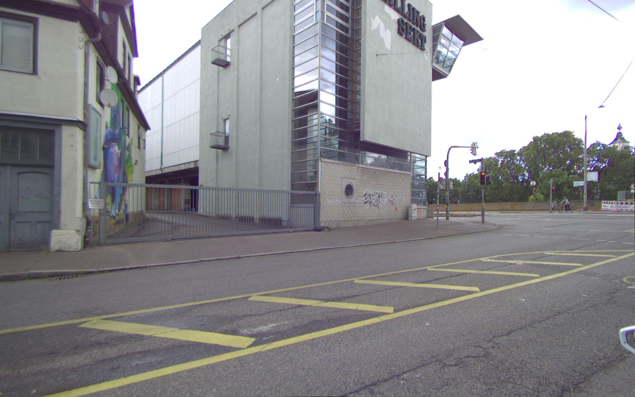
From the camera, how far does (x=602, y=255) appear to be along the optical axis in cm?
850

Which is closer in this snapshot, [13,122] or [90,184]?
[13,122]

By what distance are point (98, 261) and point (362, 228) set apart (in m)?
11.4

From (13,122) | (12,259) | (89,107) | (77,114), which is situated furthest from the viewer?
(89,107)

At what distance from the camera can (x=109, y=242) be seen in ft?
34.5

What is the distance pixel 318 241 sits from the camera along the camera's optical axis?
39.7 feet

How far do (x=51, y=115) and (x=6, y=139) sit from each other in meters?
4.20

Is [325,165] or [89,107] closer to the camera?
[89,107]

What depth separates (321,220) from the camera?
1780cm

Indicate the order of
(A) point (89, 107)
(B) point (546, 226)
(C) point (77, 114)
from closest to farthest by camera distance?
(C) point (77, 114)
(A) point (89, 107)
(B) point (546, 226)

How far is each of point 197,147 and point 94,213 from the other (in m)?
17.1

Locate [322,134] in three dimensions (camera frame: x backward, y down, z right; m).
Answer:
(-17.91, -3.50, 0.13)

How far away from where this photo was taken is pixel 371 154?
2089cm

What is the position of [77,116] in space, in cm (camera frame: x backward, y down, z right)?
(-976, -242, -727)

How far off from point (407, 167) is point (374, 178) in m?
4.61

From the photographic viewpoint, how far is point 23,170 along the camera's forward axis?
30.2 ft

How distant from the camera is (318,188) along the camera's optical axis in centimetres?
1769

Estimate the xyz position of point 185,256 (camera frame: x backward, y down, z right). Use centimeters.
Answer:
(-893, 147, -370)

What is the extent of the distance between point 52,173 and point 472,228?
17184 mm

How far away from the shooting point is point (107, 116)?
13617 mm

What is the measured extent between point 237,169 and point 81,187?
13373mm

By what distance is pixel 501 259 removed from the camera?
7.96 metres

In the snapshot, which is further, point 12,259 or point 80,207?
point 80,207
